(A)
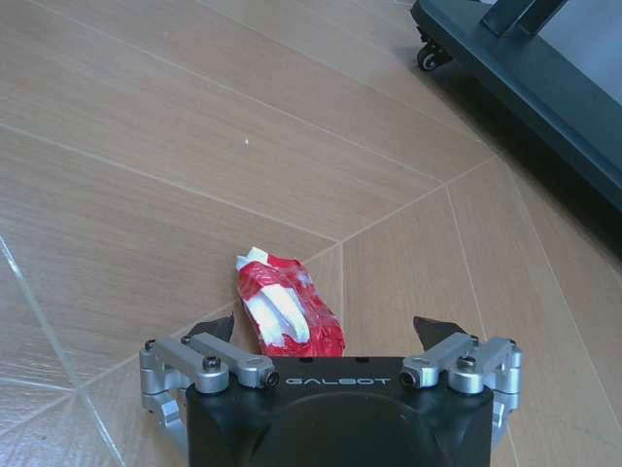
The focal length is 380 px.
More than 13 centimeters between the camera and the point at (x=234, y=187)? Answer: yep
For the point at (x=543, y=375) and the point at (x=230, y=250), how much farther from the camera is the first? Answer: 5 centimeters
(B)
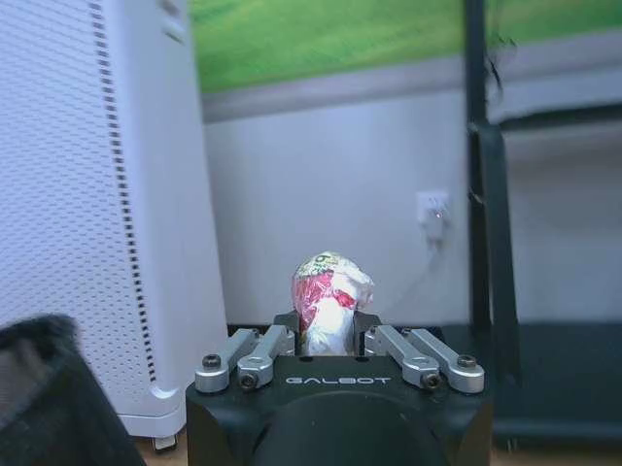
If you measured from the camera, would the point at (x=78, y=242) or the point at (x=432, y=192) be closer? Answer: the point at (x=78, y=242)
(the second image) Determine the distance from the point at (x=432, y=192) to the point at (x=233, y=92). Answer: 62 centimeters
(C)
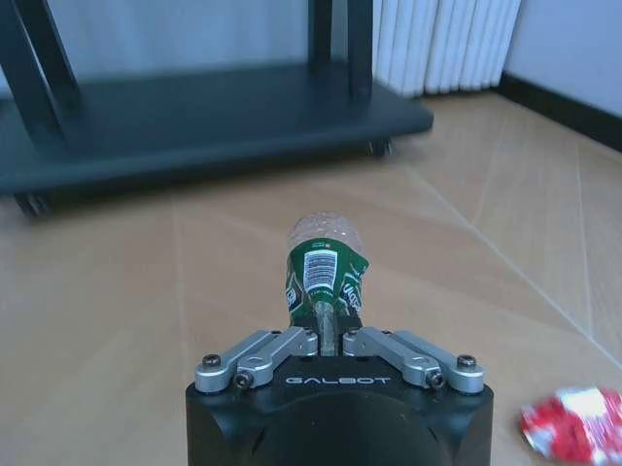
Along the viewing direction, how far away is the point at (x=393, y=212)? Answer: 55 centimeters
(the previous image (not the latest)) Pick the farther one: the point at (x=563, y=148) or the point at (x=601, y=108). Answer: the point at (x=563, y=148)
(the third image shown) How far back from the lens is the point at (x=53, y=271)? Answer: 41 centimeters
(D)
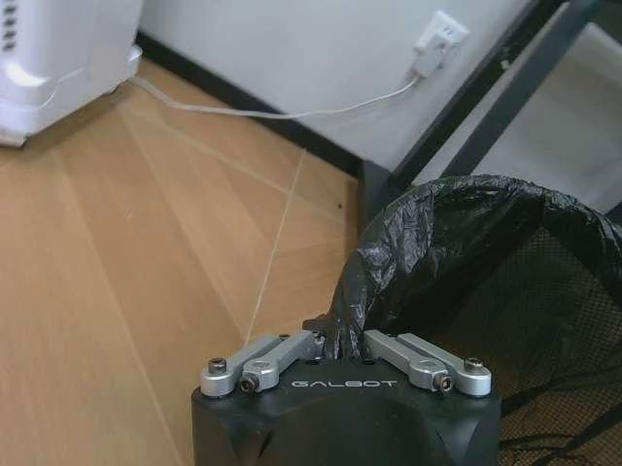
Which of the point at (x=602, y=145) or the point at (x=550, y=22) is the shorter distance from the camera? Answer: the point at (x=550, y=22)
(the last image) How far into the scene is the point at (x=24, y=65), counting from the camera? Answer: 45 centimeters
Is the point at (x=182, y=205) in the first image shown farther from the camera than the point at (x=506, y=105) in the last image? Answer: nope
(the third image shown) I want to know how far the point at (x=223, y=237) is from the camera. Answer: 48 centimeters
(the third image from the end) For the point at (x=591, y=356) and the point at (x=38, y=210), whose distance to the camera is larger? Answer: the point at (x=591, y=356)
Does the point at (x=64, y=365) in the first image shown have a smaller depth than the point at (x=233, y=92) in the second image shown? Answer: yep
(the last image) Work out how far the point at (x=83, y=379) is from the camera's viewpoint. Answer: 39 centimeters
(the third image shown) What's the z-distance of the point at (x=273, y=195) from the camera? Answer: 56 centimeters
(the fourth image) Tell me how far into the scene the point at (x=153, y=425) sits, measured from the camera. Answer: 40 centimeters
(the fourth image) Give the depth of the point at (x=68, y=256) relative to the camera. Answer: 48 centimeters
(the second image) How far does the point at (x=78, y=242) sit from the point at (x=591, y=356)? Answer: 104 centimeters
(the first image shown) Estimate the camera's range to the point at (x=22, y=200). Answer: 20 centimeters
